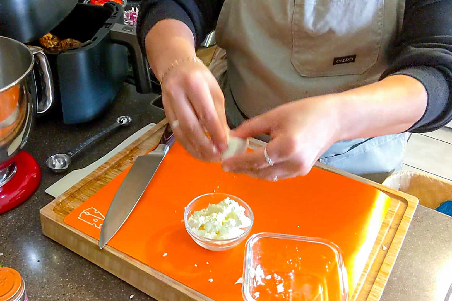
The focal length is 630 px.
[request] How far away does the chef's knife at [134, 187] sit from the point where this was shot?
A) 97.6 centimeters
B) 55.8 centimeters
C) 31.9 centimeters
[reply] A
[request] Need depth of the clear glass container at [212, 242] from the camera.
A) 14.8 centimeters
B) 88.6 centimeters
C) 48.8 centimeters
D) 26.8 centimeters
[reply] B
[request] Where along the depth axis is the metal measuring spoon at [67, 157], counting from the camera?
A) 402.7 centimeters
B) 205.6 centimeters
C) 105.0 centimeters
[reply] C
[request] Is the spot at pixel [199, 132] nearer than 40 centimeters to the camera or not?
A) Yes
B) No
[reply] B
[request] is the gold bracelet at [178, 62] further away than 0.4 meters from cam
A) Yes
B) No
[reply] A
